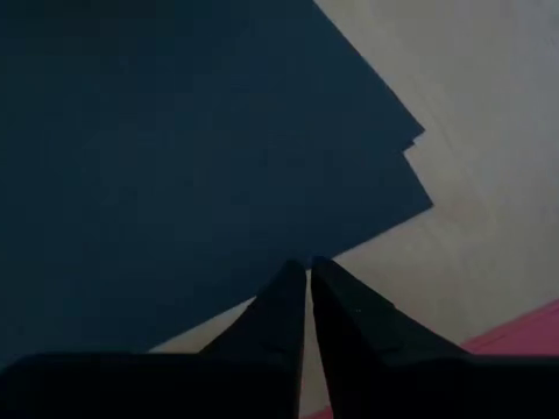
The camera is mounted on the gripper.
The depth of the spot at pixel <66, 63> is 6 in.
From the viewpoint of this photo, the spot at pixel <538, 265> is 5 in away.
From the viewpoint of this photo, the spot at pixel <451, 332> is 5 in away.
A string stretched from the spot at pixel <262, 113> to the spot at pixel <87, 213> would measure 3 in.
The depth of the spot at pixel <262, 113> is 5 in.
